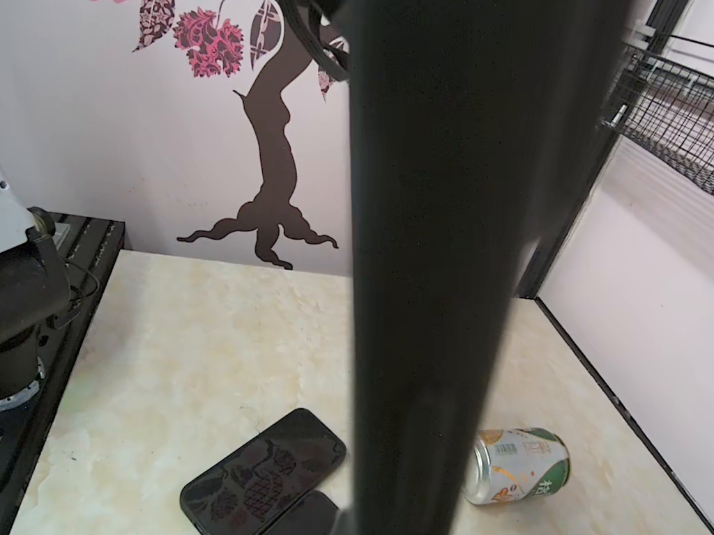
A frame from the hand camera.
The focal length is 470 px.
> If the robot grabbed the phone at (256, 483) when it meant to grab the can at (521, 459), did it err to the right or left?
A: left
B: right
A
> Reading the scene right to left like a line of text, which comes first, the can at (521, 459) or the phone at (256, 483)?
A: the can
B: the phone
A
